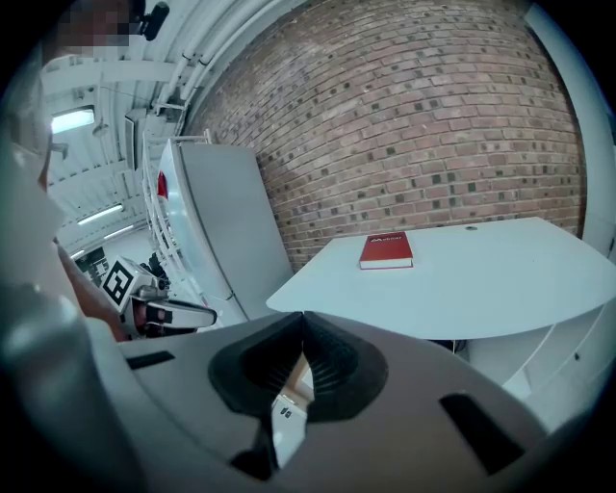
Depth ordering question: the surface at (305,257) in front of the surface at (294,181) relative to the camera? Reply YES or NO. NO
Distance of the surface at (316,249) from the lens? approx. 103.2 cm
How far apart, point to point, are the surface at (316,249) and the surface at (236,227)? approx. 54.8 cm
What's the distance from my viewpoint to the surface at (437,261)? approx. 36.7 cm
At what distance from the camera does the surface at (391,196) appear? approx. 66.4 cm
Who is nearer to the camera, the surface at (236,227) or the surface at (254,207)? the surface at (236,227)
